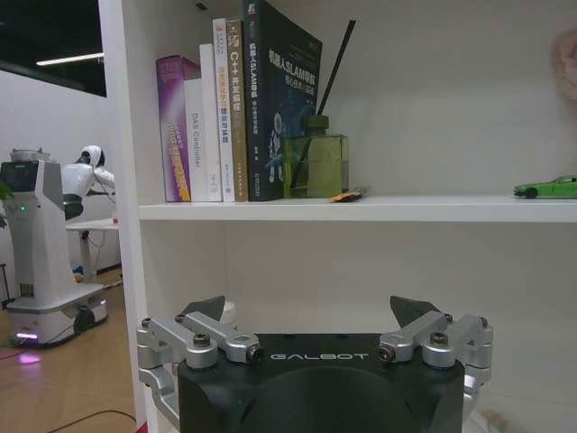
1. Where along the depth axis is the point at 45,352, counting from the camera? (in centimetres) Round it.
238 cm
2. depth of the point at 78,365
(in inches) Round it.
86 in
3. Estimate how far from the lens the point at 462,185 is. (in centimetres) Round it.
57 cm
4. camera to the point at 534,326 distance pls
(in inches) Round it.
22 in
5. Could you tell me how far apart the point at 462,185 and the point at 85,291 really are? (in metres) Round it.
2.90 m
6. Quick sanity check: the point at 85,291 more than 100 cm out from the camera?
Yes
